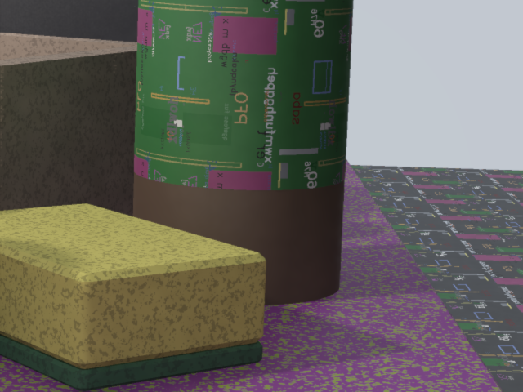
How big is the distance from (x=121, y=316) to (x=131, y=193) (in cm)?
24.4

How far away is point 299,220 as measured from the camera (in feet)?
1.890

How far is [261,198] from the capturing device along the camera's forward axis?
56.9 cm

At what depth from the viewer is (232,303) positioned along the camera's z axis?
48.9cm

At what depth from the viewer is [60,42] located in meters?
0.745

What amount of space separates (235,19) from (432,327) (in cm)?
12.1

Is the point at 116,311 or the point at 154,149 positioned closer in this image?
the point at 116,311

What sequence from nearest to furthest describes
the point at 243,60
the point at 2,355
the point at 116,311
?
the point at 116,311, the point at 2,355, the point at 243,60

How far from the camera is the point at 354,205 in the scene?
2.592ft

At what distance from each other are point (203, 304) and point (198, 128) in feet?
0.328

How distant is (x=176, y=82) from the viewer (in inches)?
22.40

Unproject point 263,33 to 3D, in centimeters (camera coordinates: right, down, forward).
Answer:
(0.1, -5.4, 56.0)

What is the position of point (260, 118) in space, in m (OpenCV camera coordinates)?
(0.000, -0.026, 0.564)

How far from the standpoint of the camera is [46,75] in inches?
24.98

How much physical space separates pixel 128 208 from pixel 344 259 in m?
0.101

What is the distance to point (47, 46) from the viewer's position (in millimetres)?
748

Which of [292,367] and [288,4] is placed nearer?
[292,367]

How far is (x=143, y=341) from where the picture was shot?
0.471 metres

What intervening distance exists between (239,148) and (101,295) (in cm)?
11.9

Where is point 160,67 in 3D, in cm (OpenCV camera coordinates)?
(-3.4, -4.4, 57.3)

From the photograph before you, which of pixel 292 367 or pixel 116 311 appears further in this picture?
pixel 292 367

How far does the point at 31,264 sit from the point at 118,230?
5.1 cm

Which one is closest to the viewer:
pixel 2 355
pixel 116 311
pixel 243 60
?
pixel 116 311
